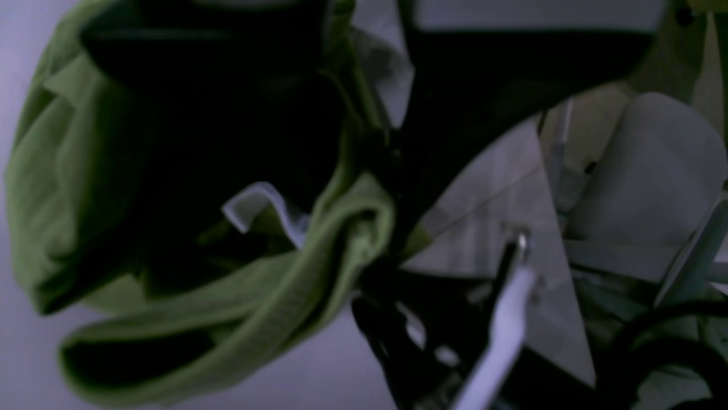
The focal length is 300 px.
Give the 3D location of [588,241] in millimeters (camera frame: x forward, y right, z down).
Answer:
(707, 512, 82)

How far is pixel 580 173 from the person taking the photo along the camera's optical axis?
1.256 m

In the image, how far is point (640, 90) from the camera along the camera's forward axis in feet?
3.993

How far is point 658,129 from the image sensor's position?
2.334 ft

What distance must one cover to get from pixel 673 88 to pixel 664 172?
909mm

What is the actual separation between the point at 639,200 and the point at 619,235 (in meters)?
0.094

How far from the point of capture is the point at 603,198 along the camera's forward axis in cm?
71.2

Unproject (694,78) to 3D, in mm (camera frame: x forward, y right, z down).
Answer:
(1277, 1426, -546)

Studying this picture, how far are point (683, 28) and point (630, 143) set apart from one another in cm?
97.6

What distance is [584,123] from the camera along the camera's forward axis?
3.939 ft

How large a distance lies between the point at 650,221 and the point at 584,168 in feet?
2.166

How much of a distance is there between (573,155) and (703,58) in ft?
2.490

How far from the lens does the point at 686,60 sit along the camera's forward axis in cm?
122.4

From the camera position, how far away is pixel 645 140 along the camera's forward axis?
27.80 inches

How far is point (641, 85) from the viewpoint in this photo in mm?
1209

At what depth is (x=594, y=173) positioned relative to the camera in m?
0.743

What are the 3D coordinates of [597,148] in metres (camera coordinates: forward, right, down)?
(1.260, 0.949, -0.233)
